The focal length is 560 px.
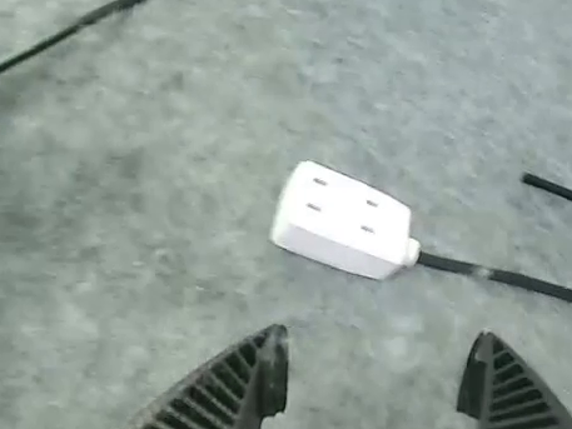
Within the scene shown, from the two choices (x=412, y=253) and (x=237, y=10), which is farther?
(x=237, y=10)

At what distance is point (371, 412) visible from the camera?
193mm

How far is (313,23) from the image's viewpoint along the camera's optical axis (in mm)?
296

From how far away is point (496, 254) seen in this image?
240 millimetres

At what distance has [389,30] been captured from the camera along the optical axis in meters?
0.306

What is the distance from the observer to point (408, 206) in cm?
24.5

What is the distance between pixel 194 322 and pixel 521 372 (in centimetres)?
12.0

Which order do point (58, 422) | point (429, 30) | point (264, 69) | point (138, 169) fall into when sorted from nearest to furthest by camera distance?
point (58, 422) → point (138, 169) → point (264, 69) → point (429, 30)

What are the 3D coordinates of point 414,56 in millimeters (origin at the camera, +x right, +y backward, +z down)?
(68, -299, -83)

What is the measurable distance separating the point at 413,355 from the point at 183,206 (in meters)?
0.105

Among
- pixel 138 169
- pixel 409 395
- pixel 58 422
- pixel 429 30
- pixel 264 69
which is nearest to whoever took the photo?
pixel 58 422

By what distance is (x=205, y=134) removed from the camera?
0.799ft

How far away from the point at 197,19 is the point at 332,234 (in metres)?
0.137

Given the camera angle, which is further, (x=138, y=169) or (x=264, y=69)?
(x=264, y=69)

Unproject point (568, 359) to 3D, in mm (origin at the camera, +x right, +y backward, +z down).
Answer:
(115, -219, 59)

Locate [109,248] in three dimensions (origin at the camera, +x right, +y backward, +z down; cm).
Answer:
(-6.2, -20.8, 1.2)

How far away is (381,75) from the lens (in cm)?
28.6

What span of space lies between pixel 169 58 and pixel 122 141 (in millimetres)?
52

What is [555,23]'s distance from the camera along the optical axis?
34.5cm

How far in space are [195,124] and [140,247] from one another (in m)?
0.063

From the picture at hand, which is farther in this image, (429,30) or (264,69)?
(429,30)

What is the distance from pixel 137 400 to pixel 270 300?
5.6 centimetres

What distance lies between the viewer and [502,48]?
0.320m
